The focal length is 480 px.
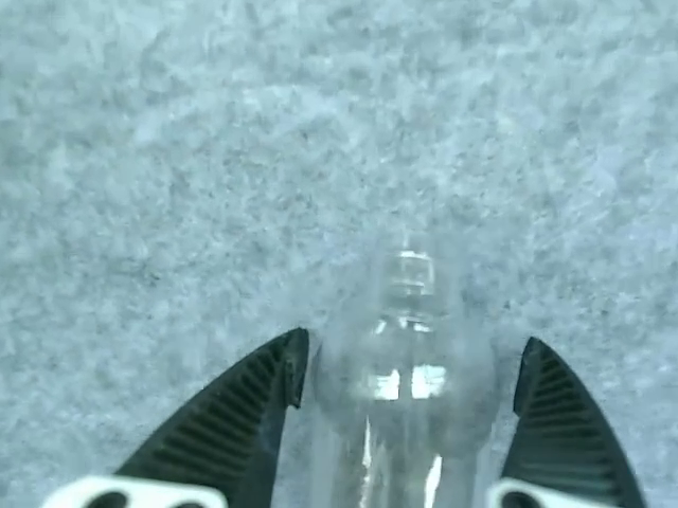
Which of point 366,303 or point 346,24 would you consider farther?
point 366,303

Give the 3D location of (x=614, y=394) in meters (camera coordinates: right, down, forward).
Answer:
(0.072, 0.038, 0.131)

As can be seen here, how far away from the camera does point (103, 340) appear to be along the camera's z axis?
0.127 metres

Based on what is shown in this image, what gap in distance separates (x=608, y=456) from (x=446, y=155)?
2.68 inches

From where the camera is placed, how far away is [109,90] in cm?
10.7

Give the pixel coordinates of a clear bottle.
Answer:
(407, 398)

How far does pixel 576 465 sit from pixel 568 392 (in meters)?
0.021

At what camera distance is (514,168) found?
0.365 ft

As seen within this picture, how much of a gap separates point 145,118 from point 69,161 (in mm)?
22

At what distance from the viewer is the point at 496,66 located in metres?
0.105

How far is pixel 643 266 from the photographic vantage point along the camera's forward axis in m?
0.119

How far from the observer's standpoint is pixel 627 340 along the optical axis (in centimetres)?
12.6

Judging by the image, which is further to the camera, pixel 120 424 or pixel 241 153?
pixel 120 424

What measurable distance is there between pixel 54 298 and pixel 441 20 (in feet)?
0.378

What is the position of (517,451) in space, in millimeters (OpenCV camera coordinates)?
(30, 35, 85)

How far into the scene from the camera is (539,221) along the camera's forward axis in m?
0.115

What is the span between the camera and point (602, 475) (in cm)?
7.8
